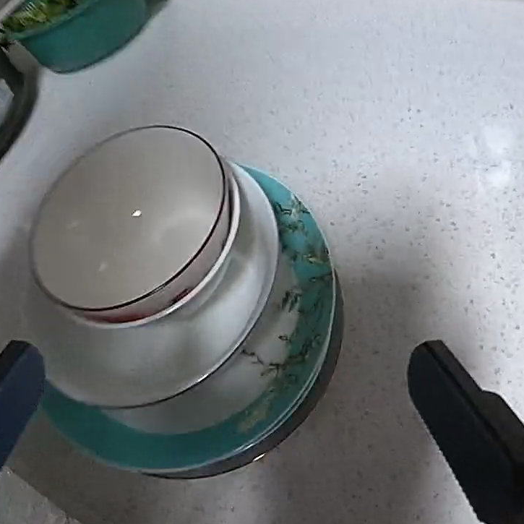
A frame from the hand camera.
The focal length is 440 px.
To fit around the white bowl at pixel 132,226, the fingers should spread 111 millimeters.
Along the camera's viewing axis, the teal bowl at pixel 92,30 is 477 millimeters out.
